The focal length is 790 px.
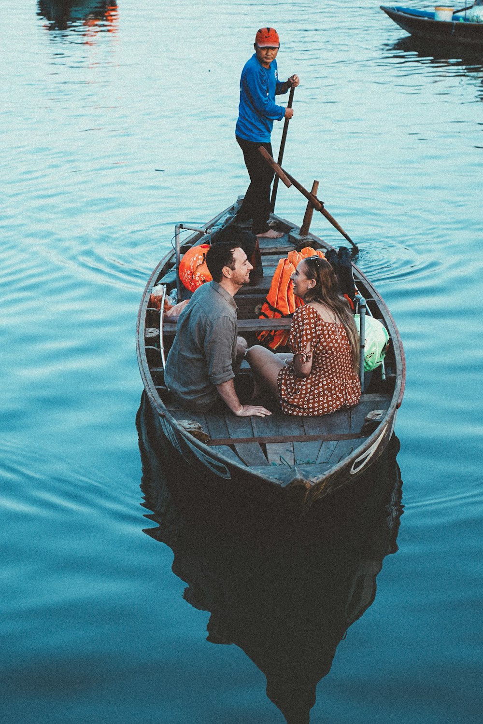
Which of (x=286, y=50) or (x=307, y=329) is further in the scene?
(x=286, y=50)

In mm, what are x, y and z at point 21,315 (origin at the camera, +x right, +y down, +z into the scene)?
(-2636, -560, 9477)

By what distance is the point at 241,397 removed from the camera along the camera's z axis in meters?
6.25

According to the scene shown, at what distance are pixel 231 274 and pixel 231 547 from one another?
6.19 feet

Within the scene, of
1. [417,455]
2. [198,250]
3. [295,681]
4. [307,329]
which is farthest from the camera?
[198,250]

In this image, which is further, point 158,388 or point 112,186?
point 112,186

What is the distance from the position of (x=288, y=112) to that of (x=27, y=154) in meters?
9.44

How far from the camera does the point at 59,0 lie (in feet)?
135

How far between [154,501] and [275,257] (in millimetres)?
4091

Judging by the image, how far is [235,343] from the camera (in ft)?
18.4

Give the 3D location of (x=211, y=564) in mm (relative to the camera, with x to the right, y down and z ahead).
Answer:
(-202, 1377, 5363)

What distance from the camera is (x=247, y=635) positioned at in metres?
4.81

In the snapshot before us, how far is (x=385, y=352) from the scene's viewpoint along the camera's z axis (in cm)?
679

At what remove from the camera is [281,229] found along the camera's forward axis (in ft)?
33.4

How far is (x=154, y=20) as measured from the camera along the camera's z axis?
38.0 m

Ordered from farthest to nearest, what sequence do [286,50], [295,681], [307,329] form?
[286,50] → [307,329] → [295,681]

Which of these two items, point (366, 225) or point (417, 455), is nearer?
point (417, 455)

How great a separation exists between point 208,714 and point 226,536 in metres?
1.47

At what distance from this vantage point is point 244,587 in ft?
16.9

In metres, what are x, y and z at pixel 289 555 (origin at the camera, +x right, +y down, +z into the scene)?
(0.32, 1.30, 5.31)

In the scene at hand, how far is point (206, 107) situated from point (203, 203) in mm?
7979

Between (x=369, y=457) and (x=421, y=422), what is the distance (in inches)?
75.0

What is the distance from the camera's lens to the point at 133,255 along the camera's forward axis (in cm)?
1146
